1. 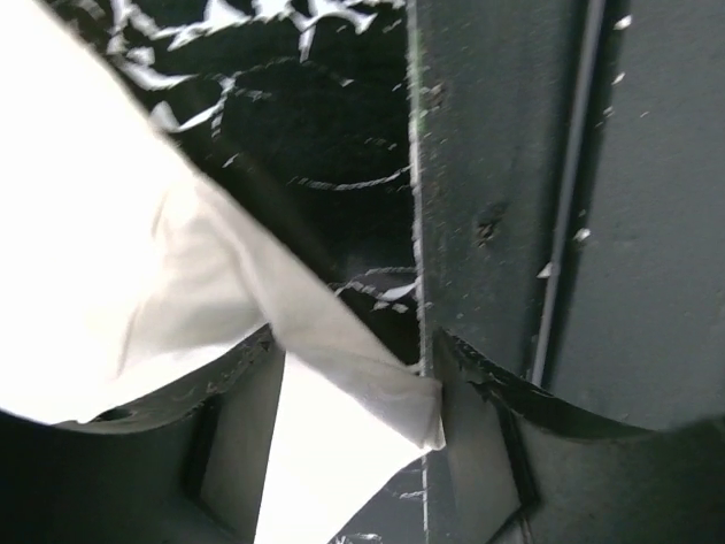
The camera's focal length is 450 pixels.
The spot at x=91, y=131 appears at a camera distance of 0.119 m.
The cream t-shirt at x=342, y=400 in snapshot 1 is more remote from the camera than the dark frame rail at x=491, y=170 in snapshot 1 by 0.039 m.
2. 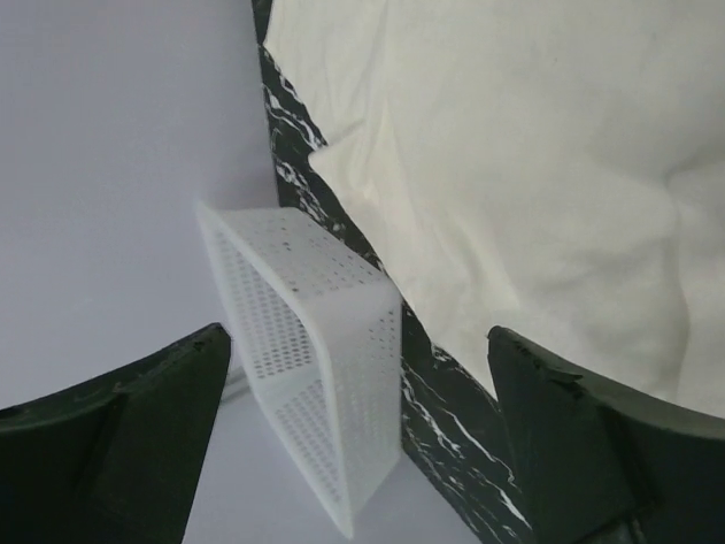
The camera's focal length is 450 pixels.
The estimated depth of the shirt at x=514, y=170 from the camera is 0.240 m.
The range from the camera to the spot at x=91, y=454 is 0.075 m.
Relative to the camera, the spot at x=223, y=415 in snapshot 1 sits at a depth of 0.084 m.
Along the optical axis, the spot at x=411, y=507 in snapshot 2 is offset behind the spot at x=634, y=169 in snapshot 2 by 0.357 m.
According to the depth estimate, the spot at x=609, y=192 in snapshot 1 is 0.111 m from the camera.
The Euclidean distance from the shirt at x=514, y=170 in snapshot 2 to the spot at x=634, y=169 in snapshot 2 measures 0.063 m.
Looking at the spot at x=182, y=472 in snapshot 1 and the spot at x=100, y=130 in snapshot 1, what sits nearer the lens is the spot at x=182, y=472 in snapshot 1.
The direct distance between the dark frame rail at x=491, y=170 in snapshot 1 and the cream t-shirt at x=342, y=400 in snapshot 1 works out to 0.090 m.
